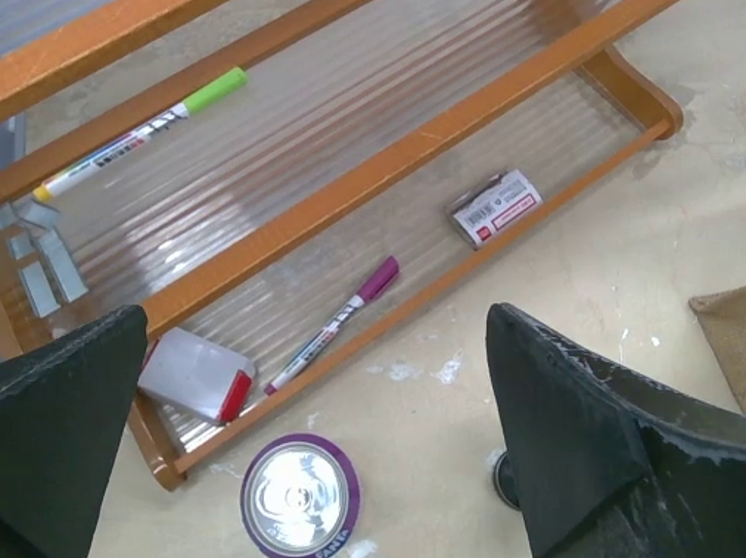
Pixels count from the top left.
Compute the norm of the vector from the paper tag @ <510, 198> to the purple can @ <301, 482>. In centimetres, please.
~27.6 centimeters
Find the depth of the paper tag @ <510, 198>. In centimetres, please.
~46.4 centimeters
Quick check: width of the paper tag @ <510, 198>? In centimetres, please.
~3.3 centimeters
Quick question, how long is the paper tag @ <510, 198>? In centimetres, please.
~7.0 centimeters
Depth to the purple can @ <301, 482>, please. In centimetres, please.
~29.8 centimeters
